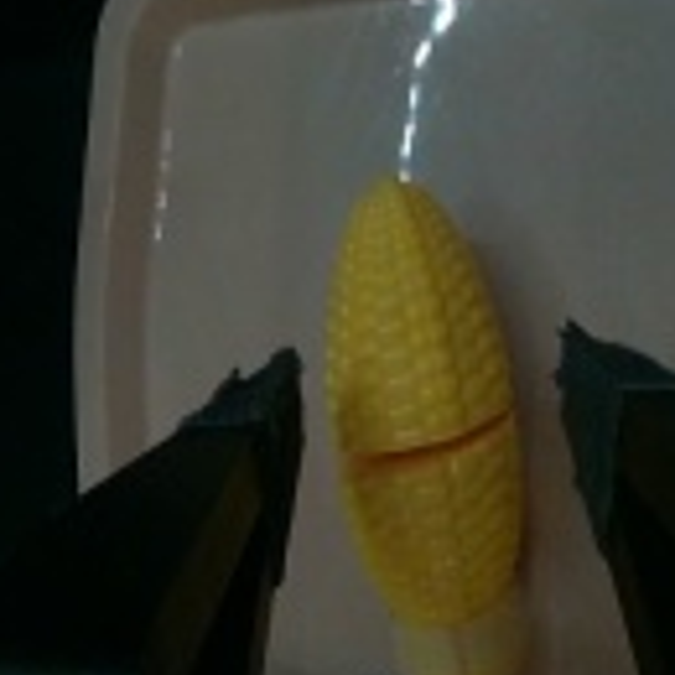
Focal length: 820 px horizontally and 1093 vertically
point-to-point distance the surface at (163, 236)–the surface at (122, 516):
15.4 centimeters
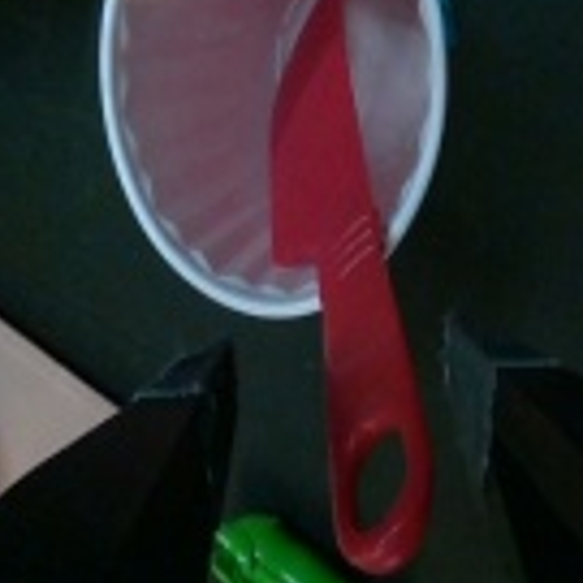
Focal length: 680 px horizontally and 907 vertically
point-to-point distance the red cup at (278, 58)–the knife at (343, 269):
12.2 centimeters
